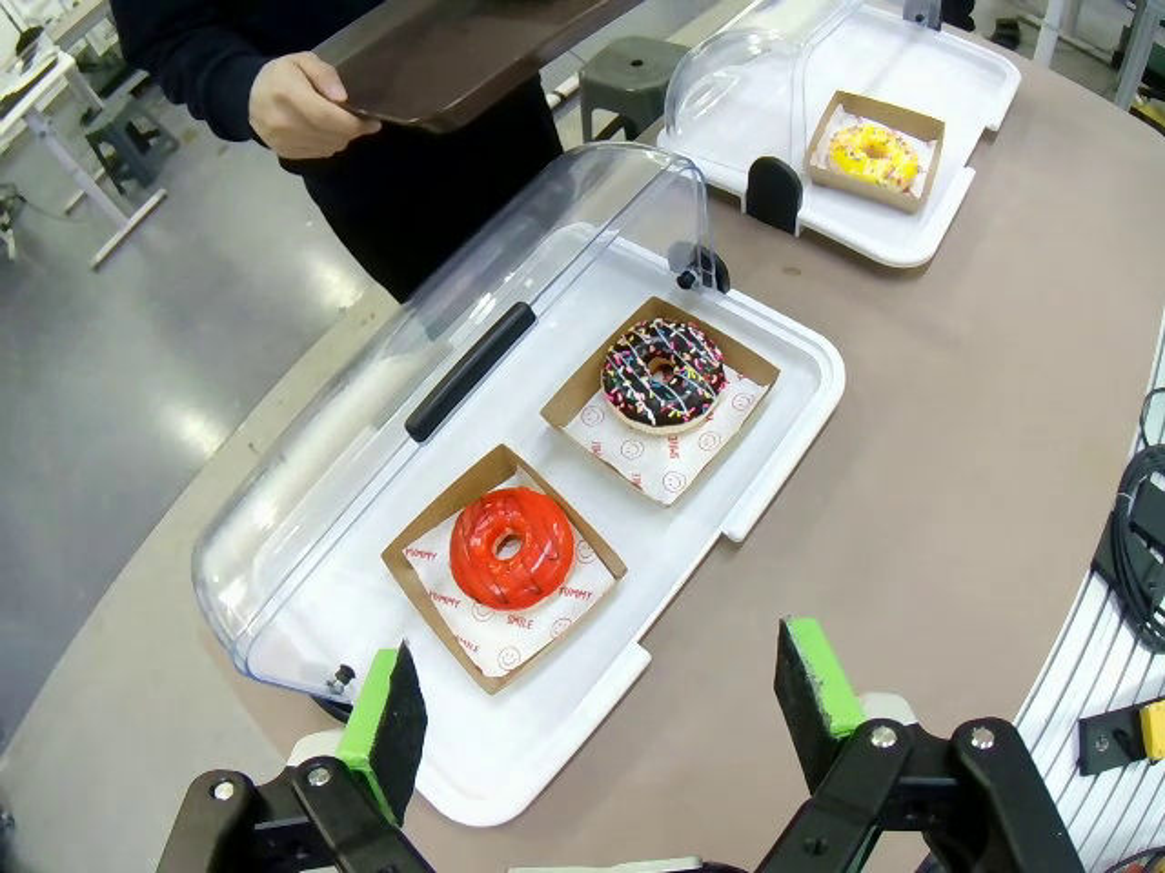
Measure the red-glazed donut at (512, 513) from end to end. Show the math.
True size: about 8.9 cm
Opposite edges: (450, 549), (572, 549)
Size in pixels = 572 - 450 = 122 px
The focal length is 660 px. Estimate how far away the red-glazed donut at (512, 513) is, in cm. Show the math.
Distance from the camera = focal length * true size / size in pixels = 660 * 8.9 / 122 = 48.1 cm
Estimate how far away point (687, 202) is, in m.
0.43
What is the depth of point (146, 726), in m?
1.42
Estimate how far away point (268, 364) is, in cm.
189.5
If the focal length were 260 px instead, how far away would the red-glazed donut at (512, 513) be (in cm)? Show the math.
Distance from the camera = focal length * true size / size in pixels = 260 * 8.9 / 122 = 19.0 cm
